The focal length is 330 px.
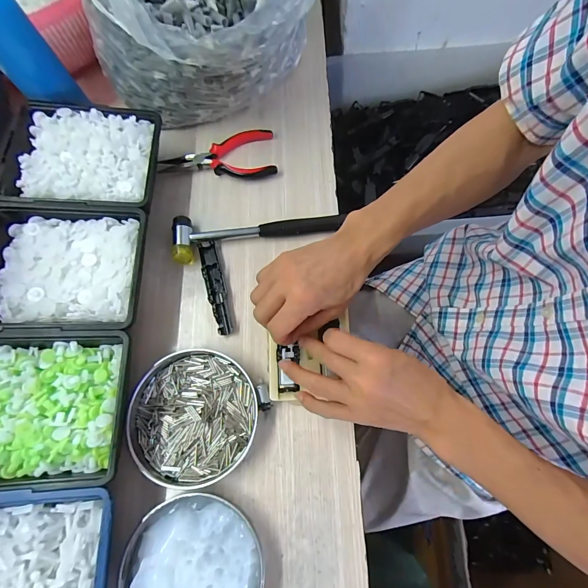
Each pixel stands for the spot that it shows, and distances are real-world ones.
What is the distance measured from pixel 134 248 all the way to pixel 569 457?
0.515m

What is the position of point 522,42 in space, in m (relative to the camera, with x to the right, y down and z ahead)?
(0.202, -0.220, 0.295)

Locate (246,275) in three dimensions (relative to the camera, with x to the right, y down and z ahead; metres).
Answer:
(-0.059, -0.022, 0.433)

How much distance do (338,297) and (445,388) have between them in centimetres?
12.4

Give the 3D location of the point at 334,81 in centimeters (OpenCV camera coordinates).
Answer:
(8.2, -40.9, 66.6)

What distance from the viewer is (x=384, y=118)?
0.700 meters

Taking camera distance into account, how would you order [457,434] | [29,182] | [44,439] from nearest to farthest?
[457,434] < [44,439] < [29,182]

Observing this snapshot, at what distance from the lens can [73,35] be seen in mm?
500

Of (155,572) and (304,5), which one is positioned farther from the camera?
(304,5)

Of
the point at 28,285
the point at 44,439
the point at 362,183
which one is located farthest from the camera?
the point at 362,183

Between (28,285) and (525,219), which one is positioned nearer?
(525,219)

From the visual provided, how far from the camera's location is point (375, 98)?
2.279ft

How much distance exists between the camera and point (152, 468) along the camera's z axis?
340 millimetres

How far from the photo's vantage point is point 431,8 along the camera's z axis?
0.571 metres

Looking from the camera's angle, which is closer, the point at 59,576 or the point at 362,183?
the point at 59,576

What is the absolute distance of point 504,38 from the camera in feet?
1.960

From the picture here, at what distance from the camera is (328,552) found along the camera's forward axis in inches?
12.09

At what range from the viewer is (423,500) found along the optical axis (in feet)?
1.392

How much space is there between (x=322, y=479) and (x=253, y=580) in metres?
0.105

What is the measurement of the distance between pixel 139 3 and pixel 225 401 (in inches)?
16.03

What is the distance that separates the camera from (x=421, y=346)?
0.450m

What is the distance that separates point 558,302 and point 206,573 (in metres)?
0.401

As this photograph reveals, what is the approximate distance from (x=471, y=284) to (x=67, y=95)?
0.577m
